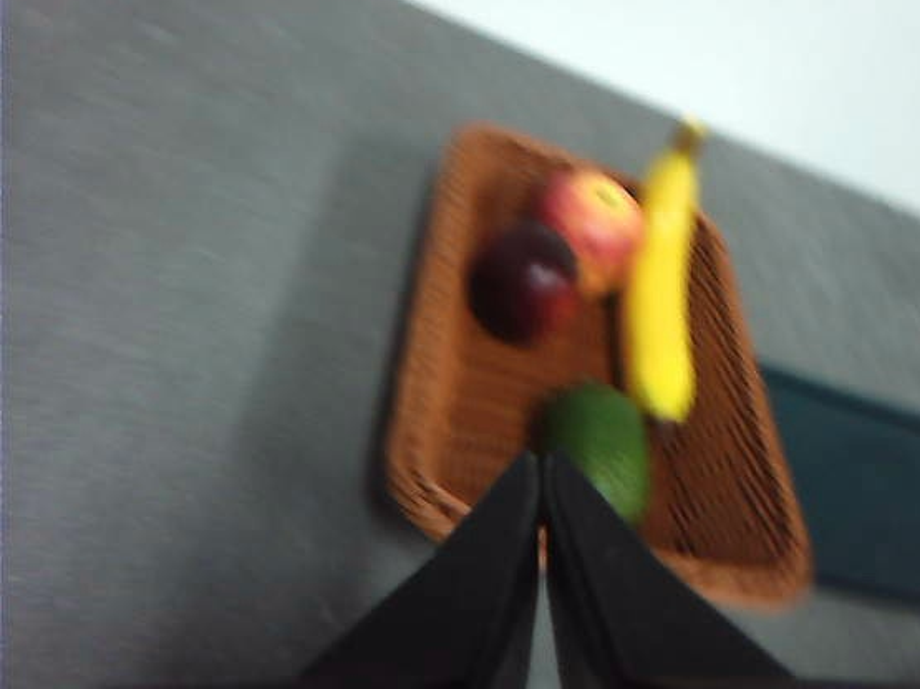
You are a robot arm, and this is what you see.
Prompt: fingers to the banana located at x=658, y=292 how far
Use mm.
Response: 339 millimetres, roughly.

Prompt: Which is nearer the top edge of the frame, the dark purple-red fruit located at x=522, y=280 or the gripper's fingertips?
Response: The dark purple-red fruit located at x=522, y=280 is closer to the top edge than the gripper's fingertips.

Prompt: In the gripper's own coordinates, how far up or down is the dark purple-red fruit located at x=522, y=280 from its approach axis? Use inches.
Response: It's 2.4 inches down in the gripper's frame.

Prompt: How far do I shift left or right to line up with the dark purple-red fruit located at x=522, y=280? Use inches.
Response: It's 0.5 inches to the left.

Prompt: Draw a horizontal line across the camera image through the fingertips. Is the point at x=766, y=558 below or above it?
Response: In the camera image, the point at x=766, y=558 is below the fingertips.

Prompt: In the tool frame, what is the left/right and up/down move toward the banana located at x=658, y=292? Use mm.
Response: Aligning the claw with the banana located at x=658, y=292 in the end effector's frame takes 69 millimetres to the right and 88 millimetres down.

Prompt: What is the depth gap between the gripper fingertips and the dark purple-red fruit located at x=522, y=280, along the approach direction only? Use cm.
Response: Still 26.7 centimetres.

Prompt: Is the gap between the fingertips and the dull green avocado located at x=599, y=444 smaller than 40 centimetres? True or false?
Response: true

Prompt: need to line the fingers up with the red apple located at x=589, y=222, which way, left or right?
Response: Right, no doubt.

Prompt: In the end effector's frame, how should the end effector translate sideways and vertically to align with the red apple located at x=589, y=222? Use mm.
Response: The in-plane displacement from the gripper axis to the red apple located at x=589, y=222 amounts to 26 millimetres to the right and 43 millimetres down.

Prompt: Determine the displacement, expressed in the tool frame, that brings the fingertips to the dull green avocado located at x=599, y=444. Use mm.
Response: Shift 24 millimetres to the right, 109 millimetres down and 183 millimetres forward.

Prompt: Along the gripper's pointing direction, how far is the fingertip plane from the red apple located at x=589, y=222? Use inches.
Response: About 12.5 inches along the axis.

